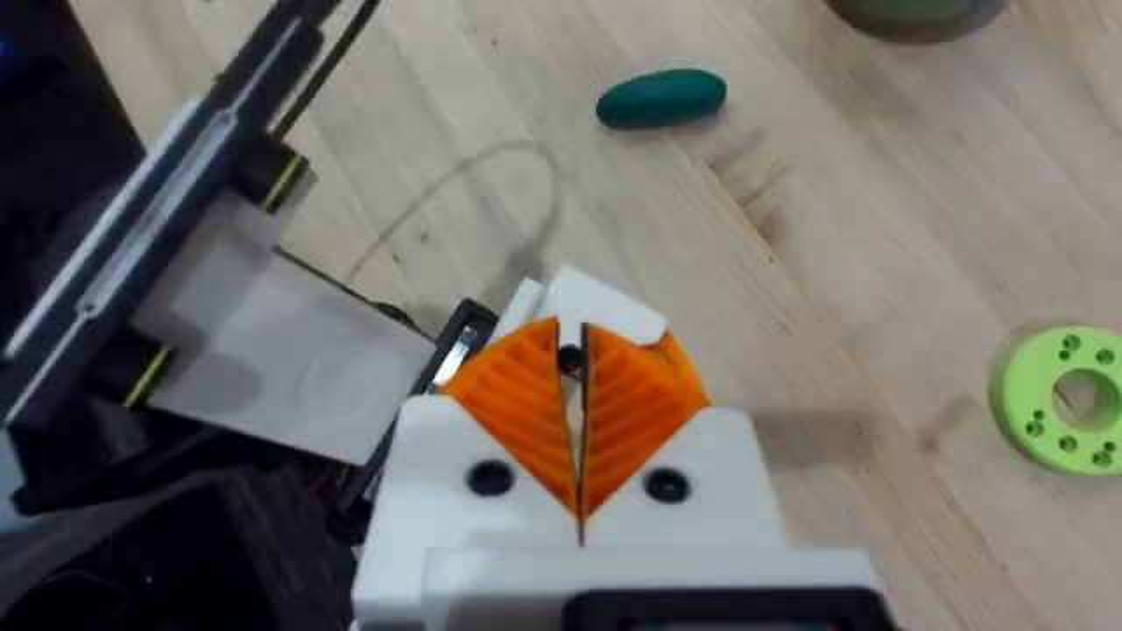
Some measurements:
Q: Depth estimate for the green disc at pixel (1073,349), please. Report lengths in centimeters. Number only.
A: 39.2
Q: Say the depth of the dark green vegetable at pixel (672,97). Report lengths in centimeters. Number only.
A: 44.2
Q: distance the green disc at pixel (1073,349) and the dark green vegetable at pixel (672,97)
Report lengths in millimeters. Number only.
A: 297
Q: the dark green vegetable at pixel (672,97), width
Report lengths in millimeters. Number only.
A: 37
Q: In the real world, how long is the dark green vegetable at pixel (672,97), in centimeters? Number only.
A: 9.2
